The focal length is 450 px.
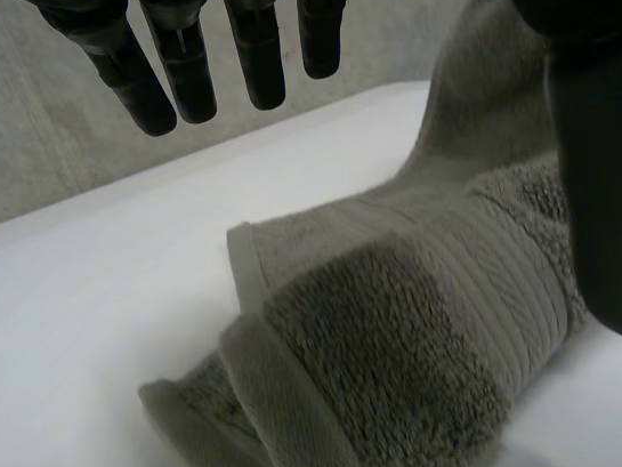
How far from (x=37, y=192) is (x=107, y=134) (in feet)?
0.41

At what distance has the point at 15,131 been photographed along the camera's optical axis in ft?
1.98

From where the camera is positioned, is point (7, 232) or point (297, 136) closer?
point (7, 232)

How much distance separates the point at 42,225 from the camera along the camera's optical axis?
54.2 centimetres

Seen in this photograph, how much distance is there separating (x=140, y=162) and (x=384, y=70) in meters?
0.55

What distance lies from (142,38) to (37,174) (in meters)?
0.24

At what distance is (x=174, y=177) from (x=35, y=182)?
19.4 centimetres

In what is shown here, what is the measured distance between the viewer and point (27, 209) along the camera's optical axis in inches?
24.65

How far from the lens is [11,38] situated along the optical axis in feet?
1.92

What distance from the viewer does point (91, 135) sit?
2.156 ft

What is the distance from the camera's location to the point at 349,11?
2.900 ft

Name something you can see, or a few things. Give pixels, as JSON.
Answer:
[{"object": "folded towel", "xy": [401, 344]}]

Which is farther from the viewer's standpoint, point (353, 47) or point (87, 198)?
point (353, 47)

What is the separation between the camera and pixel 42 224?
547 mm

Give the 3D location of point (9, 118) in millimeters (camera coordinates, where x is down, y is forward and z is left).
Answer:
(-149, 597, 389)

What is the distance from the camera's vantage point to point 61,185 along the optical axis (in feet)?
2.12

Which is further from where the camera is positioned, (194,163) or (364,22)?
(364,22)

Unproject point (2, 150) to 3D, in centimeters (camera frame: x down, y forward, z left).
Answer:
(-10.8, 60.0, 39.9)
